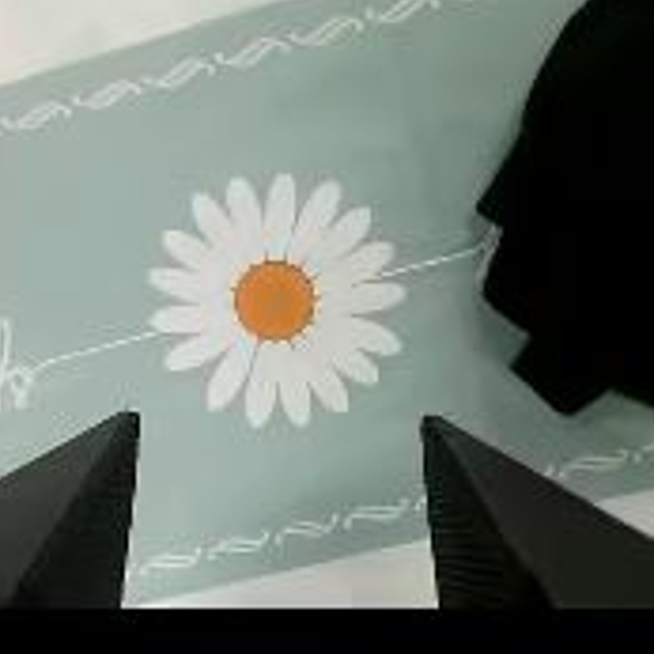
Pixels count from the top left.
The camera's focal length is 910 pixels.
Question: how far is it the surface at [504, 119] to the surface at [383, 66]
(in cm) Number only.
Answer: 5.9

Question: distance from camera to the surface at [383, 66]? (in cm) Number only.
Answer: 40.5

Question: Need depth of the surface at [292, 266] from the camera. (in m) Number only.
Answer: 0.420

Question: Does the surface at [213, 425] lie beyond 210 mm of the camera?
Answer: yes

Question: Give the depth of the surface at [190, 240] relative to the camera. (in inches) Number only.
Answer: 16.5

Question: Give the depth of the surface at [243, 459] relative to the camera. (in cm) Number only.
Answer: 43.6

